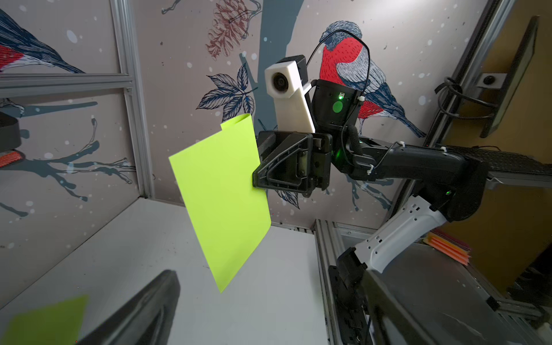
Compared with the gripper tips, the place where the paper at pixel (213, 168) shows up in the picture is higher.
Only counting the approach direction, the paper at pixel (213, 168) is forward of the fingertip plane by 0.067 metres.
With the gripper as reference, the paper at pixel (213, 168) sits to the left.
